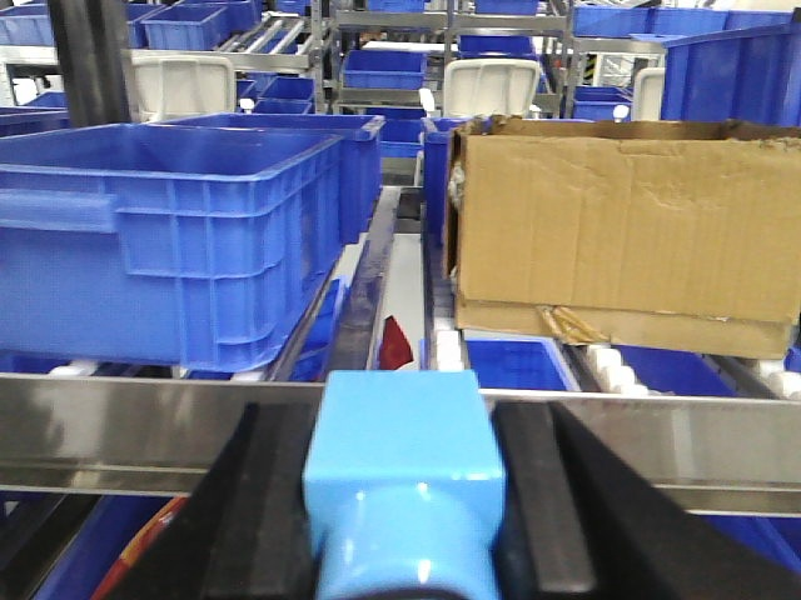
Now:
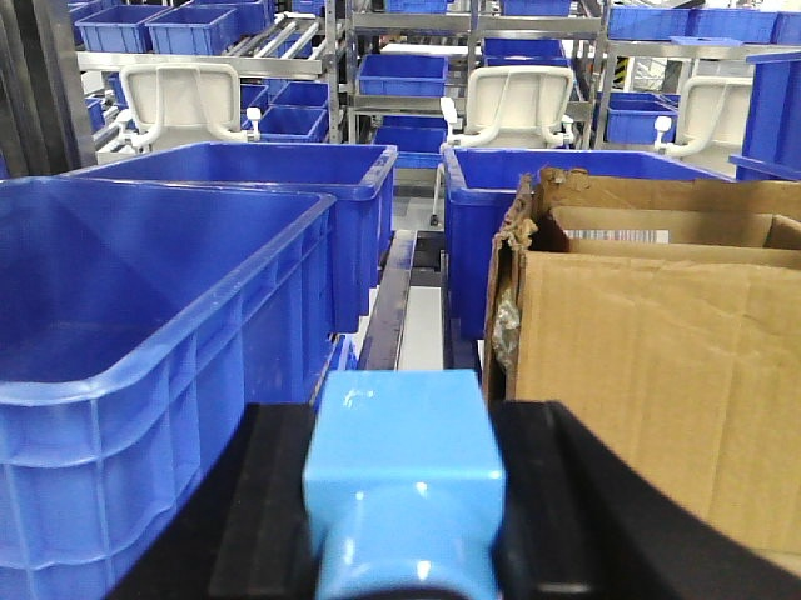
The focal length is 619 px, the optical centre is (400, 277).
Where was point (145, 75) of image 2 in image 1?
[148, 67]
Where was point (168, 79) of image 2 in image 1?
[170, 71]
